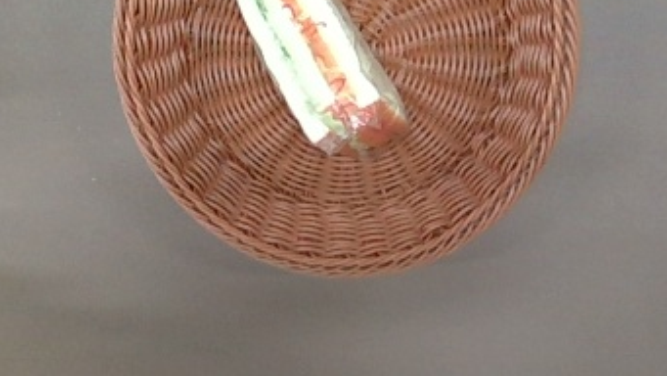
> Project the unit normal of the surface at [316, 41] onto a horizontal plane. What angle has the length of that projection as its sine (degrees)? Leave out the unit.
42
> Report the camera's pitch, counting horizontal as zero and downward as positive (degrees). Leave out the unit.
75
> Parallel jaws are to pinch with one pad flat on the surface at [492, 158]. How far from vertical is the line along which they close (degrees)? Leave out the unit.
60
